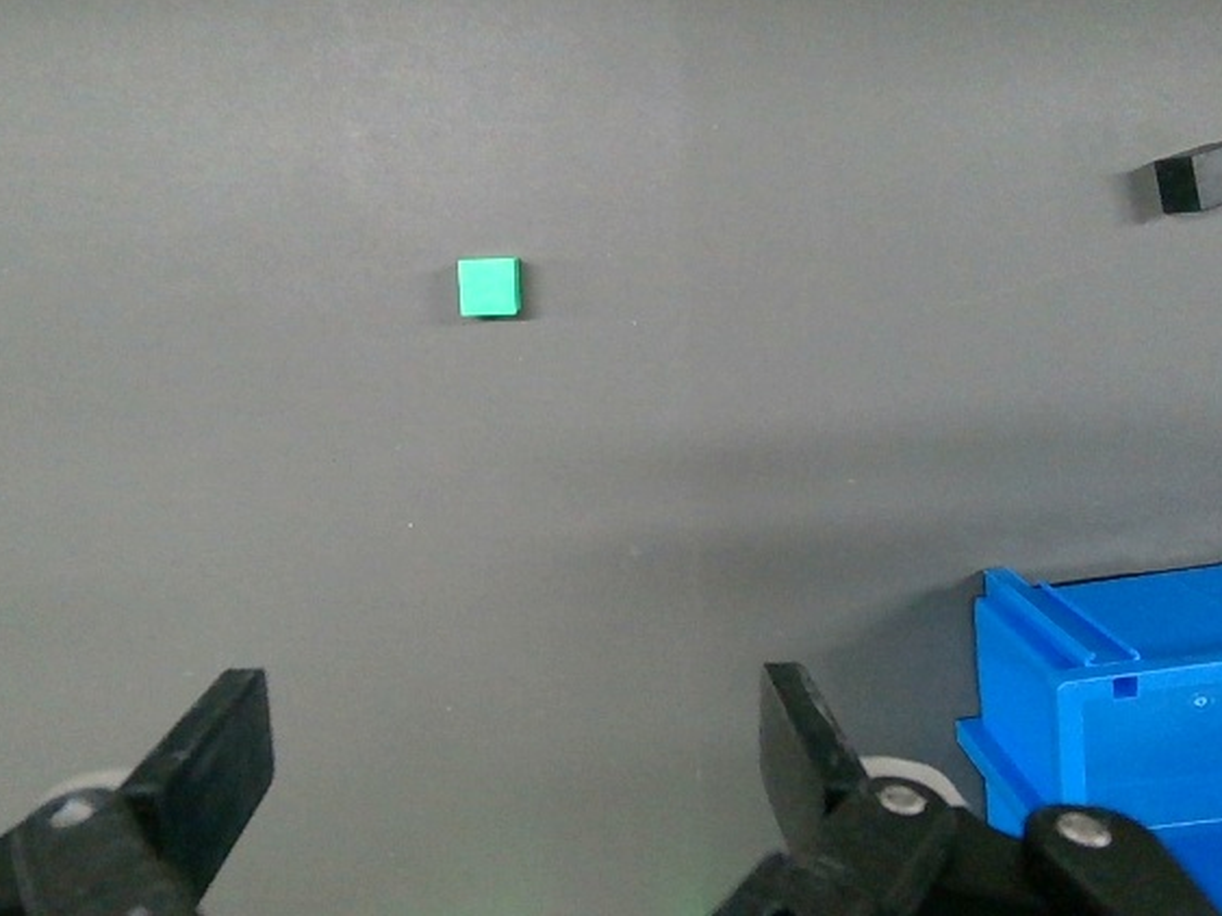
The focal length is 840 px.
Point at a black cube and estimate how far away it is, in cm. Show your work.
Location: (1207, 176)
Edge pixels: (1200, 148), (1213, 207)
Size in pixels = sqrt((1213 - 1200)**2 + (207 - 148)**2) = 60 px
Actual size ~ 3.7 cm
Distance from the camera = focal length * actual size / size in pixels = 840 * 3.7 / 60 = 51.8 cm
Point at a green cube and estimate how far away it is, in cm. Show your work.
Location: (489, 281)
Edge pixels: (459, 287), (519, 287)
Size in pixels = 519 - 459 = 60 px
Actual size ~ 3.8 cm
Distance from the camera = focal length * actual size / size in pixels = 840 * 3.8 / 60 = 53.2 cm
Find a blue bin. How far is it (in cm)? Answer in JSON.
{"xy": [1116, 682], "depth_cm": 45.6}
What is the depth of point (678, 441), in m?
0.579
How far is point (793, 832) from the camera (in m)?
0.130
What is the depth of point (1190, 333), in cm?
55.7
